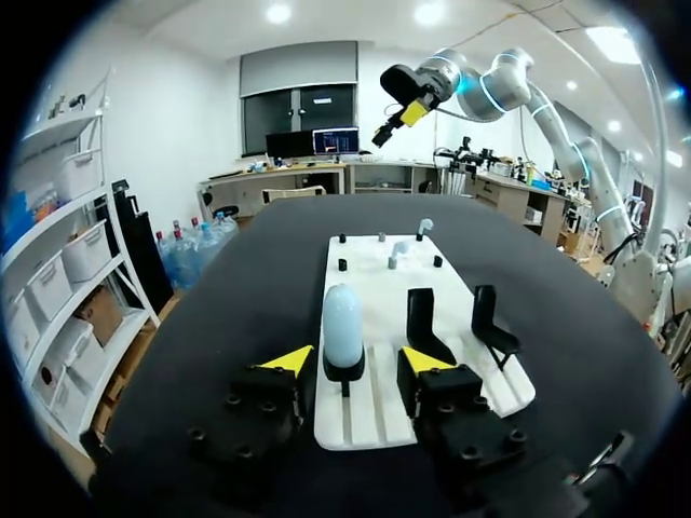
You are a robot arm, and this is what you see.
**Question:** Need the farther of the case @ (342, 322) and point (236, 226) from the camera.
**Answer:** point (236, 226)

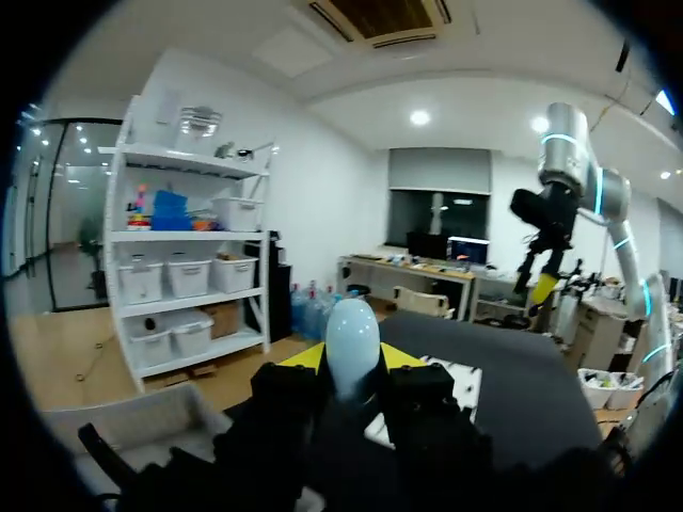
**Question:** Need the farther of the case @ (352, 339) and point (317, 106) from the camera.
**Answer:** point (317, 106)

